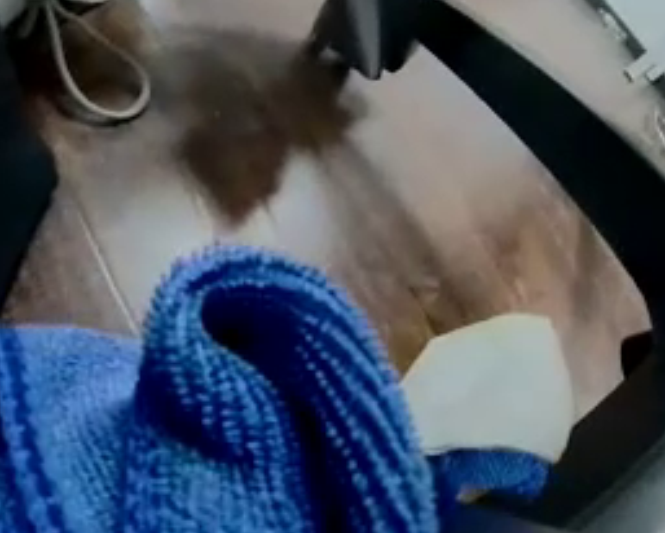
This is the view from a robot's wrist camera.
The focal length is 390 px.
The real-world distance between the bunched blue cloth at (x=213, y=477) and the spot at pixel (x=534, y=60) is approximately 10.3 inches.
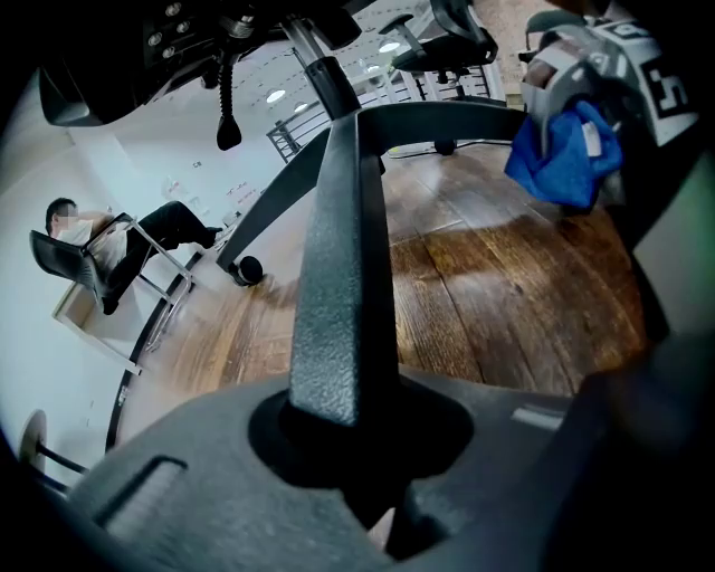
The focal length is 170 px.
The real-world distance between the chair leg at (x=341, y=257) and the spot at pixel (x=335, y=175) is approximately 2.0 inches.
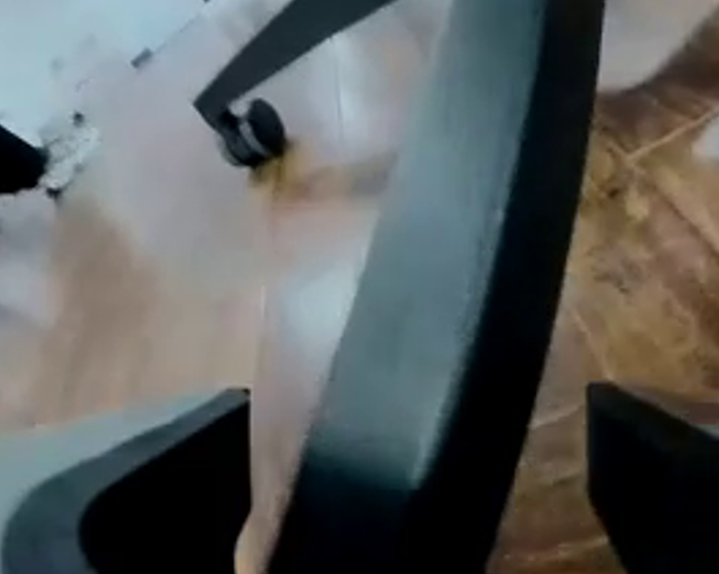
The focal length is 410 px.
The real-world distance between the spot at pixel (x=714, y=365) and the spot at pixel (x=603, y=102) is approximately 6.9 inches.
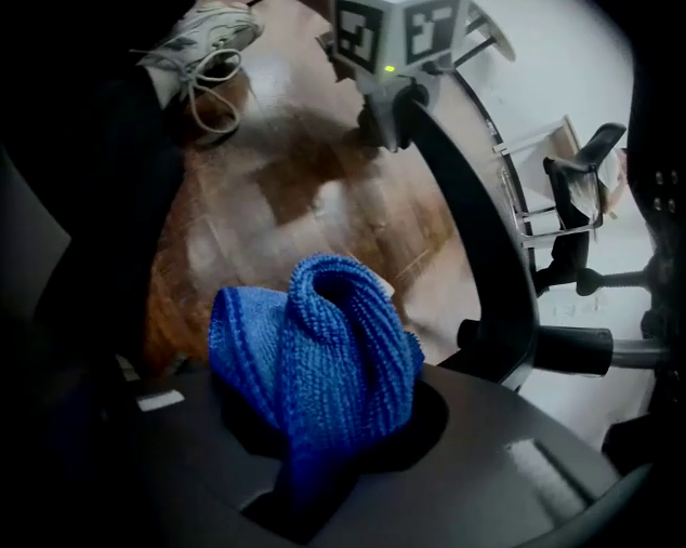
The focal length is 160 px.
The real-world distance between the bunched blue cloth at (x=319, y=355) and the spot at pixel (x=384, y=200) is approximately 8.9 inches.
